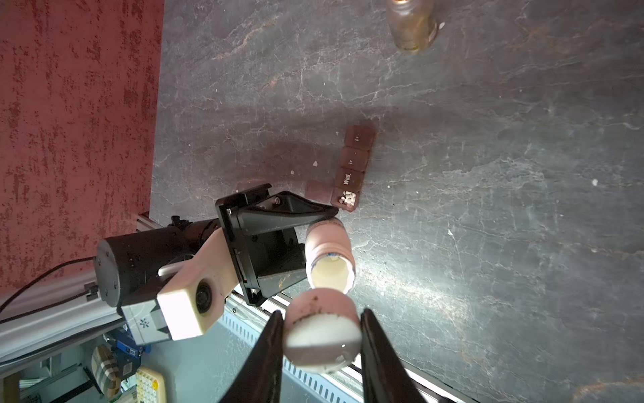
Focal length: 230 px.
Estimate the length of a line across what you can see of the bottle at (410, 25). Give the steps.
Physical size ≈ 5.6 cm
Opposite edges: (389, 27), (436, 24)
Size in the image = √((436 - 389)² + (27 - 24)²) = 47 px
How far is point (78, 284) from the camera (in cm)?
23.4
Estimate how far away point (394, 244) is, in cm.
32.6
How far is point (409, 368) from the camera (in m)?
0.323
